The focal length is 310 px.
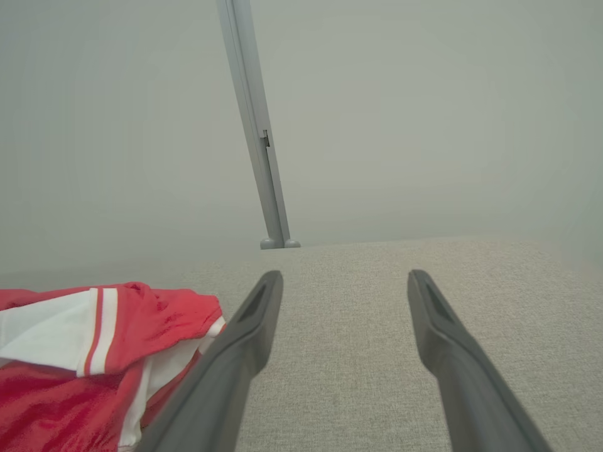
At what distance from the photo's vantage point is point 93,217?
84.9cm

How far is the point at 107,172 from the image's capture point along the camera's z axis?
0.793 meters

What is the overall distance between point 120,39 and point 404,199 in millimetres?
660

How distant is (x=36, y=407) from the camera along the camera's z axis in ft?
0.609

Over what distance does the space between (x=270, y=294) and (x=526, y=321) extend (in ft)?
0.934

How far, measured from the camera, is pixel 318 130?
0.670 meters

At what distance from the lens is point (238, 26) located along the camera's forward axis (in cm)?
62.8

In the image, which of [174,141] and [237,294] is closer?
[237,294]

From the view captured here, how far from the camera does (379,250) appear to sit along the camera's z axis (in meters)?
0.432

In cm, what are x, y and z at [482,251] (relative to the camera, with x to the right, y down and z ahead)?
(24.5, 3.4, 39.2)

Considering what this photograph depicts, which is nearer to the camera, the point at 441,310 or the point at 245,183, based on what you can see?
the point at 441,310

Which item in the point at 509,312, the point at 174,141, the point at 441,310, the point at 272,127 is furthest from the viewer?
the point at 174,141

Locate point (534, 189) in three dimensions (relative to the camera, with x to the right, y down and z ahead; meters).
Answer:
(0.525, -0.084, 0.645)

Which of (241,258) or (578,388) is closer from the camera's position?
(578,388)

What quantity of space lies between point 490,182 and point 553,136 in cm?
14.8

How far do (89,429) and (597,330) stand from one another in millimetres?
394

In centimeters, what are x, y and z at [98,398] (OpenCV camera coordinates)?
(-12.4, 10.5, 19.4)

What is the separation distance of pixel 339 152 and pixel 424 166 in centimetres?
18.8

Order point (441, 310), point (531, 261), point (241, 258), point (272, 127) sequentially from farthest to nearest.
point (272, 127) > point (241, 258) > point (531, 261) > point (441, 310)

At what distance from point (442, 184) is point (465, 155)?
76 millimetres

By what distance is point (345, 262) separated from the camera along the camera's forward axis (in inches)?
16.14

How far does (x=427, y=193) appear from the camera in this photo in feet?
2.259

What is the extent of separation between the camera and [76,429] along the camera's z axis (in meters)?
0.185
